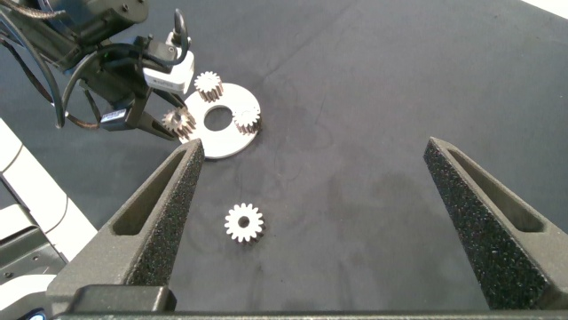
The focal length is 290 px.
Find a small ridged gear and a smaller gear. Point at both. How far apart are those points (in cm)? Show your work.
Small ridged gear: at (208, 84), depth ≈ 45.3 cm
Smaller gear: at (245, 220), depth ≈ 40.5 cm
Offset in the image plane ≈ 21.5 cm
Depth offset = 45.3 - 40.5 = 4.8 cm
Total distance = √(offset in the image plane² + depth offset²) = √(21.5² + 4.8²) = 22.0 cm
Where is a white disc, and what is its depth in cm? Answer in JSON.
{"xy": [225, 141], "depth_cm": 45.1}
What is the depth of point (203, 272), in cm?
38.3
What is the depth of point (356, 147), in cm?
44.7
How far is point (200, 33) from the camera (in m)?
0.561
